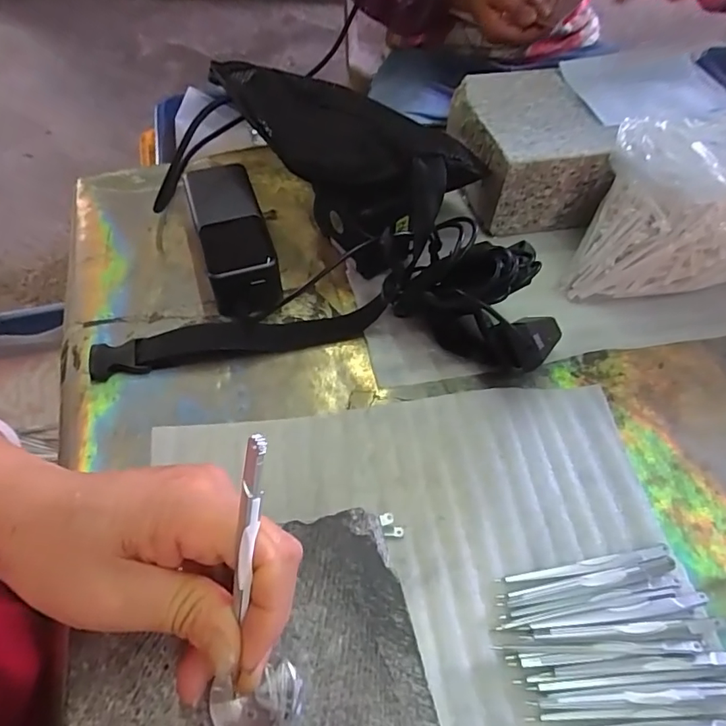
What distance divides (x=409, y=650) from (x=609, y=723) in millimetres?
121

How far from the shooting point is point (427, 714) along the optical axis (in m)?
0.21

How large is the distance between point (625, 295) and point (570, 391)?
0.341 feet

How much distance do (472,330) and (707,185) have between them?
0.18 metres

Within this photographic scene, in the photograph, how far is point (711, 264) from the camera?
364 millimetres

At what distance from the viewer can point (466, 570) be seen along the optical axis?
0.29 m

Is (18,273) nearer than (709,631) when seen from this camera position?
No

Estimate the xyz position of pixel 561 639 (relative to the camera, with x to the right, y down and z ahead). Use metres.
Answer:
(0.108, 0.150, 0.268)

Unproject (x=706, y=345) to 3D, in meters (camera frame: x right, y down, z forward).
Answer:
(0.275, -0.014, 0.396)

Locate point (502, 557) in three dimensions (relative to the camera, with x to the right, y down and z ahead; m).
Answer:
(0.084, 0.117, 0.297)

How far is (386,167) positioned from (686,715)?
370 mm

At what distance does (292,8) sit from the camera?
197.6cm

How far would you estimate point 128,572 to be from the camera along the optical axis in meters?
0.18

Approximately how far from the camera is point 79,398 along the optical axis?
0.35 m

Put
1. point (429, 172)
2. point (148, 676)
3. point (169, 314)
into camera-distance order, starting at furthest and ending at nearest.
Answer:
point (169, 314), point (429, 172), point (148, 676)

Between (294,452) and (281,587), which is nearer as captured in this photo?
(281,587)

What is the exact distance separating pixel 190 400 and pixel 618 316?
0.34 m

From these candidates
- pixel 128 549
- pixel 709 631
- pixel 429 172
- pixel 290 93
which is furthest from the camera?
pixel 290 93

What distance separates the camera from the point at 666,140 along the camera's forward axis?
1.181 ft

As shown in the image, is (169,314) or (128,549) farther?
(169,314)

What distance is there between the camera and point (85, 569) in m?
0.17

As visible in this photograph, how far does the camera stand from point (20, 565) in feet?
0.57
